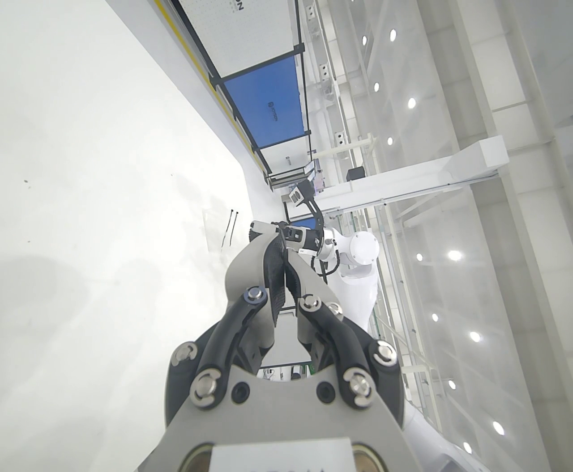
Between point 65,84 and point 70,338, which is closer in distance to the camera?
point 70,338

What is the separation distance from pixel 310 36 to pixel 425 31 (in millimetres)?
2044

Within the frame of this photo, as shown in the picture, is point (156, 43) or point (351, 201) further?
point (351, 201)

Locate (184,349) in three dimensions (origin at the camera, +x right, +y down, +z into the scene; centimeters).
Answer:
(-3.7, 3.7, 7.4)

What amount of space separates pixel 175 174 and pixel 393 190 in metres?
3.555

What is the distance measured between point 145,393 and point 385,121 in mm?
5045

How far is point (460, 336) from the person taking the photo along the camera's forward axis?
3270 millimetres

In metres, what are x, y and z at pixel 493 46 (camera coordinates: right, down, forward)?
(2.480, -2.408, 2.222)

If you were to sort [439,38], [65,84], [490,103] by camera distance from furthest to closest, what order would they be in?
[439,38], [490,103], [65,84]

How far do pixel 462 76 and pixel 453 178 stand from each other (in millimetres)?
1284

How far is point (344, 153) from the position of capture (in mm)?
4342

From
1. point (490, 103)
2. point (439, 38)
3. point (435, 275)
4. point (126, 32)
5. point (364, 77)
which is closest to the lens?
point (126, 32)

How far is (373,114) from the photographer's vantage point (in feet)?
13.510

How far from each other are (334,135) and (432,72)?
1.770 m

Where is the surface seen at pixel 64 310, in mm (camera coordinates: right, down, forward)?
(-187, 52, 168)

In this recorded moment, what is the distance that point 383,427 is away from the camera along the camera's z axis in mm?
53

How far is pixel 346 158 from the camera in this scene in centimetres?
436.1

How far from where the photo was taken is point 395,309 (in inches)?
185.54

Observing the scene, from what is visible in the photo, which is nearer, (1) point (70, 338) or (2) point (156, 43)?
(1) point (70, 338)

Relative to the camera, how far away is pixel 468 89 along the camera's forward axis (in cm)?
251.2

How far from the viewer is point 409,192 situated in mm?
3157

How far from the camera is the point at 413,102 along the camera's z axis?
10.652ft

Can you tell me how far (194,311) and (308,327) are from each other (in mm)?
303
